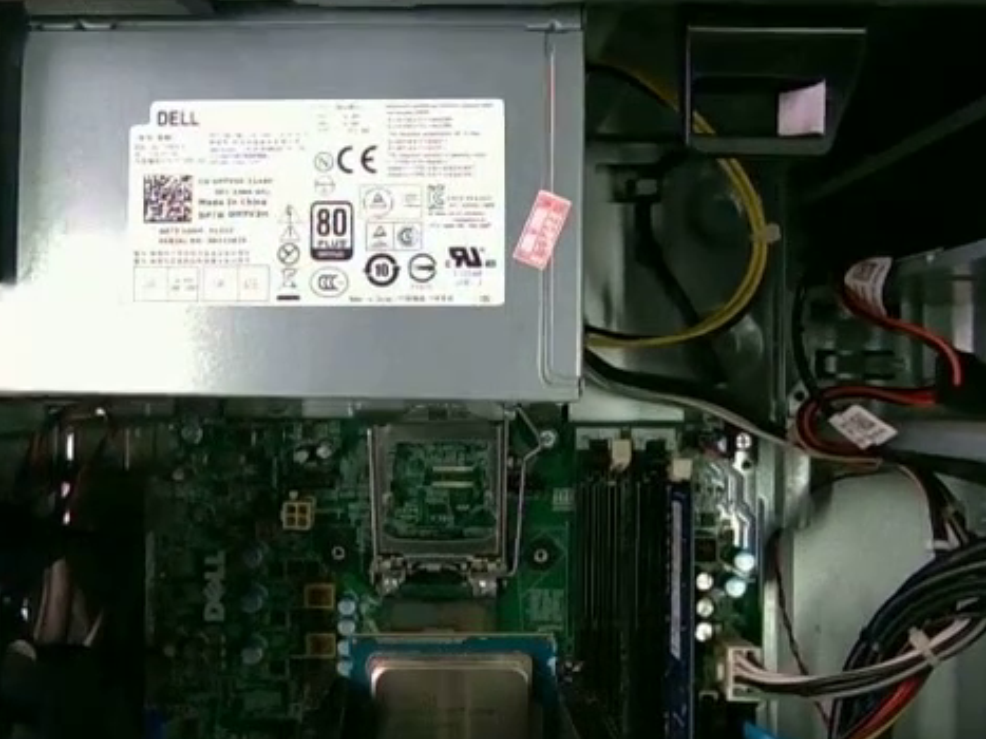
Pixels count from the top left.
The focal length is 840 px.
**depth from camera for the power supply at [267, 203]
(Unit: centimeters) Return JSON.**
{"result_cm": 17}

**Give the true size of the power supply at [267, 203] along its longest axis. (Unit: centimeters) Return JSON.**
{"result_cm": 12}

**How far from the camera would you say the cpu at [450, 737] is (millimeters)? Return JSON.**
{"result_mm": 151}

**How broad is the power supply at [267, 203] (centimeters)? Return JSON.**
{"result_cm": 8}

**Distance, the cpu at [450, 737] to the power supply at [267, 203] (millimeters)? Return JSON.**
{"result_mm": 110}

